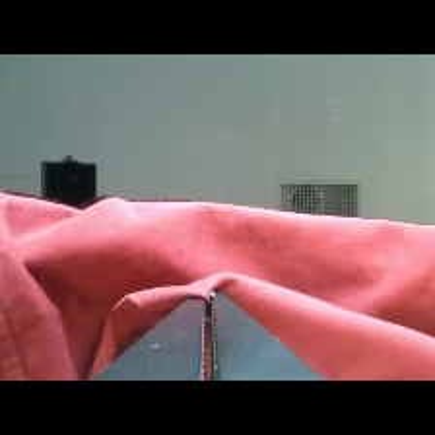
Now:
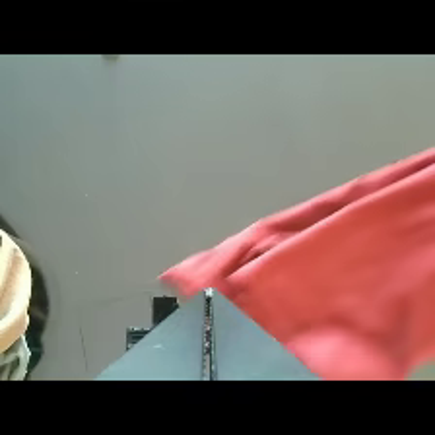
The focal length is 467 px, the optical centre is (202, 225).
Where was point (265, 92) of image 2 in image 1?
out of view
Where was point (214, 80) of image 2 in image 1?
out of view
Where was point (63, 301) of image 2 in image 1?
out of view
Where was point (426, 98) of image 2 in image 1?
out of view
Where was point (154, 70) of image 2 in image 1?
out of view
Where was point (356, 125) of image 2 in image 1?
out of view
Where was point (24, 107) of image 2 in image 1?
out of view
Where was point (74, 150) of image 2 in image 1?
out of view
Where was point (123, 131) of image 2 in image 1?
out of view
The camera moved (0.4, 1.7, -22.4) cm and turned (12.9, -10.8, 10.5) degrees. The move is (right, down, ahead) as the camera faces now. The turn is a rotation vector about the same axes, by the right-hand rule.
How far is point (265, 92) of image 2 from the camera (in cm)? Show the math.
Match in image 1: out of view, so can't triangulate
Depth by eye ≈ 45.7 cm
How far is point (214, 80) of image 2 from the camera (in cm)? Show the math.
Match in image 1: out of view, so can't triangulate
Depth by eye ≈ 45.8 cm
